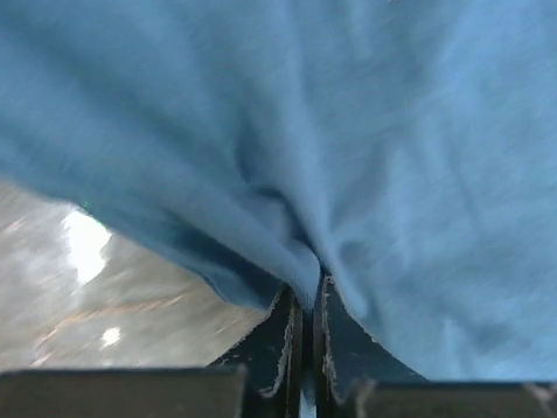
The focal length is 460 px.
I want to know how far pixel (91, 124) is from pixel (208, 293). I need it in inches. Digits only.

2.4

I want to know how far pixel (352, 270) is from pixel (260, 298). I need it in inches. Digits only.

1.2

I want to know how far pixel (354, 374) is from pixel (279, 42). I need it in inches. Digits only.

3.8

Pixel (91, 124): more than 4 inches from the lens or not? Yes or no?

Yes.

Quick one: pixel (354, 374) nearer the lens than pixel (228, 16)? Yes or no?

Yes.

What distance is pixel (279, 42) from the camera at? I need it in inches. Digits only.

5.3

